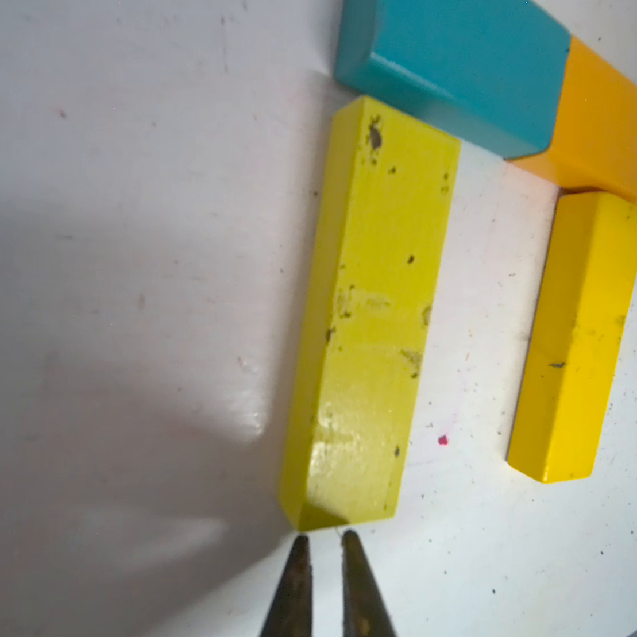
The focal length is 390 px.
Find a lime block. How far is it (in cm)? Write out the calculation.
Location: (370, 309)
Endpoints: (304, 309), (428, 329)
Size in the image = √((428 - 304)² + (329 - 309)²) = 126 px
Real size ≈ 3.0 cm
Depth = focal length · real size / size in the image = 390 · 3.0 / 126 = 9.3 cm
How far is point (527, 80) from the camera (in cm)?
9.5
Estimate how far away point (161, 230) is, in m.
0.075
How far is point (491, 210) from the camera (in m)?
0.116
